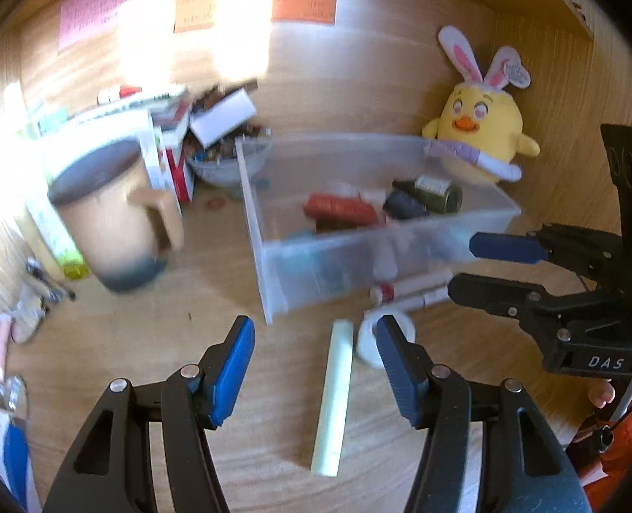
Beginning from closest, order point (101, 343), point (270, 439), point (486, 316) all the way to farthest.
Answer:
point (270, 439) < point (101, 343) < point (486, 316)

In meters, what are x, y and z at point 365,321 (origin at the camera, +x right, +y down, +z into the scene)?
(0.036, 0.047, 0.181)

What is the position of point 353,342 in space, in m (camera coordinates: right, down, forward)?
(0.027, 0.063, 0.181)

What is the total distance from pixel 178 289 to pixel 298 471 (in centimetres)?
17.1

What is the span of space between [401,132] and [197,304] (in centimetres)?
41.4

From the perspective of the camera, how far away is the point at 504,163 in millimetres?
279

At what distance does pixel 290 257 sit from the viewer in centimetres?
14.3

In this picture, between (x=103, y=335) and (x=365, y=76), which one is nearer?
(x=103, y=335)

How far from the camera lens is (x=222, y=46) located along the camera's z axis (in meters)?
0.23

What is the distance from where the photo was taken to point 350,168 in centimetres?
29.4

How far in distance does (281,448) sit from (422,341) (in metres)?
0.13

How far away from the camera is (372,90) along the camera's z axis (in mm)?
333

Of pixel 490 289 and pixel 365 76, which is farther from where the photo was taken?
pixel 365 76

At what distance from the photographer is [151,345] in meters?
0.16

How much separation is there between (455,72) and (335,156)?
1.038 feet

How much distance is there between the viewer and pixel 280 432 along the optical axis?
0.13 m

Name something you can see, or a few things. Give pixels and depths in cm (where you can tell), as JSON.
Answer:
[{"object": "pale green stick", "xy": [333, 399], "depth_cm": 14.0}, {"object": "white tape roll", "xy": [368, 337], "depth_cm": 17.2}, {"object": "yellow plush chick", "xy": [480, 126], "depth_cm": 28.6}, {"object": "clear plastic bin", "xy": [270, 235]}, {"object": "red envelope", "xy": [341, 208], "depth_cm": 19.6}, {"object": "tan lidded mug", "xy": [109, 218], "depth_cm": 13.7}]

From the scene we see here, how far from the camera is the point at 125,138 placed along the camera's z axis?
159 mm
